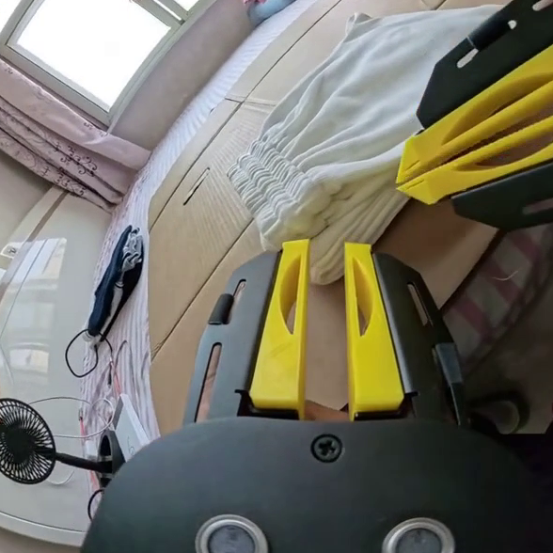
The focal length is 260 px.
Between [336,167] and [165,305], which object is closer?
[336,167]

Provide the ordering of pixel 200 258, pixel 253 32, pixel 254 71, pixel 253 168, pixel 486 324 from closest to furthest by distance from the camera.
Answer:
pixel 486 324 → pixel 253 168 → pixel 200 258 → pixel 254 71 → pixel 253 32

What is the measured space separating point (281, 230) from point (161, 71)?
2650 mm

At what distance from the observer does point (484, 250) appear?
0.19 meters

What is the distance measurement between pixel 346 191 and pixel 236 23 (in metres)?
2.77

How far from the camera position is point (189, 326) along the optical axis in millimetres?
494

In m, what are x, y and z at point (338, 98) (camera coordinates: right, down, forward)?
(0.081, -0.251, 0.312)

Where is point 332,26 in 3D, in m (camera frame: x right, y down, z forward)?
(0.145, -0.774, 0.578)

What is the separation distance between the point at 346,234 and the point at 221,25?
2.79 metres

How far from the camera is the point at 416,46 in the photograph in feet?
0.74

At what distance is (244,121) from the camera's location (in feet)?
2.35

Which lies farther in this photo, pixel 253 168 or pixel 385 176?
pixel 253 168

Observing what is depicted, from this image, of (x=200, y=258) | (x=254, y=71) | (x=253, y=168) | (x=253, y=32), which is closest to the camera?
(x=253, y=168)

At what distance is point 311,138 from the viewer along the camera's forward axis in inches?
12.46

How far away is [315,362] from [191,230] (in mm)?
503

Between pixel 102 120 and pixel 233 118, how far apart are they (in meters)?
2.27

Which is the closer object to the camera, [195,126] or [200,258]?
[200,258]

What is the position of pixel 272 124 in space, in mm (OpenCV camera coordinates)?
(-14, -255, 403)

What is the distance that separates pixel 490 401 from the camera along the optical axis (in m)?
0.60

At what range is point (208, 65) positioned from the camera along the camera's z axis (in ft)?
6.43

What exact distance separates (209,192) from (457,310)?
63.7 cm

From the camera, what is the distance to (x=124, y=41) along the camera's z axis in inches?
67.96

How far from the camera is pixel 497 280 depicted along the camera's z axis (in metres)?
0.20
